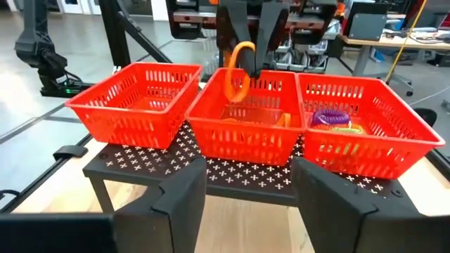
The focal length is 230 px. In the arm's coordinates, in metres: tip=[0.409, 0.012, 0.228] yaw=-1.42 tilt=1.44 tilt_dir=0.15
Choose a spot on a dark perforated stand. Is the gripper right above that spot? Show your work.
Dark perforated stand: pixel (241, 180)
Going straight down, the gripper lands: below the image
Gap right in the image ≈ 0.005 m
Gap up in the image ≈ 0.085 m
Image right, in the arm's axes = (cos(yaw), sin(yaw)) = (cos(-1.42), sin(-1.42)) = (0.150, -0.989)
Image up, in the arm's axes = (-sin(yaw), cos(yaw)) = (0.989, 0.150)
Move = gap right * image right + gap up * image up = 0.005 * (0.150, -0.989) + 0.085 * (0.989, 0.150) = (0.085, 0.008) m
Target = tip + move = (0.409, 0.012) + (0.085, 0.008) = (0.494, 0.020) m
Distance to move = sqrt(0.085^2 + 0.008^2) = 0.085 m
Lined up (within 0.02 m)? 0.085 >= 0.02, so no
